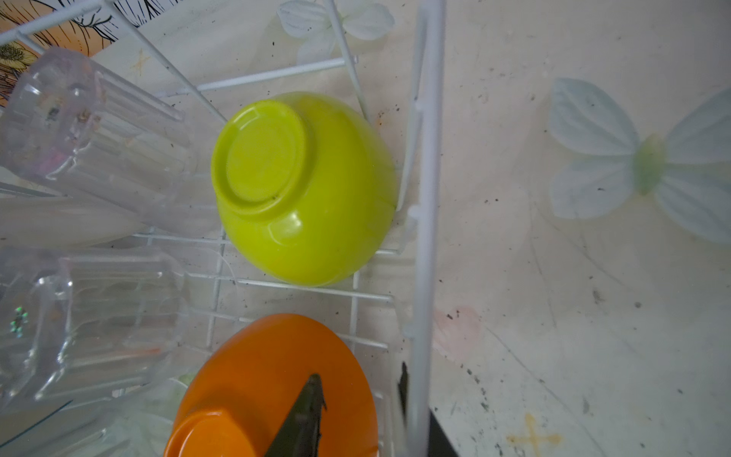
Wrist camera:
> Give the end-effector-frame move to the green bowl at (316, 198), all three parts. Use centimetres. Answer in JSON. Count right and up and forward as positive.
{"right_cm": -1.6, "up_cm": 5.4, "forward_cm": 4.4}
